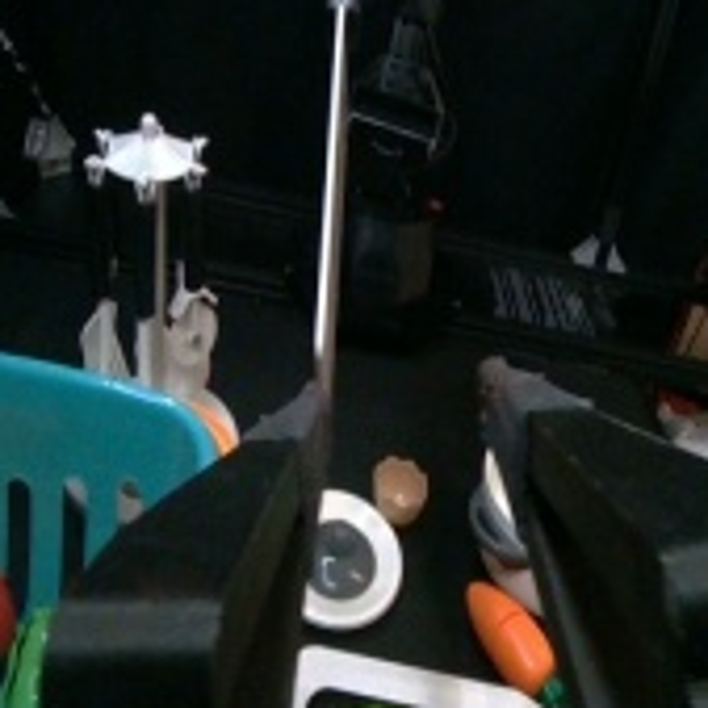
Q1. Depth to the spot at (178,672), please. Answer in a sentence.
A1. From the look of it, the spot at (178,672) is 7.3 centimetres from the camera.

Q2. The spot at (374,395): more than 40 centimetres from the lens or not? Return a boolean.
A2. True

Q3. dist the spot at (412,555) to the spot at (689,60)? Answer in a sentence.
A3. A straight line from the spot at (412,555) to the spot at (689,60) would be 48.9 centimetres long.

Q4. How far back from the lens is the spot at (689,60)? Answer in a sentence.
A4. In this image, the depth of the spot at (689,60) is roughly 63.5 centimetres.

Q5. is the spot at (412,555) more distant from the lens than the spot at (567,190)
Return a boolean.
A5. False

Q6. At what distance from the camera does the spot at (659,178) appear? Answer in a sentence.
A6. In camera coordinates, the spot at (659,178) has a depth of 67.0 centimetres.

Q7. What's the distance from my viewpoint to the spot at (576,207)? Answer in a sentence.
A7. The spot at (576,207) has a depth from the camera of 69.4 centimetres.

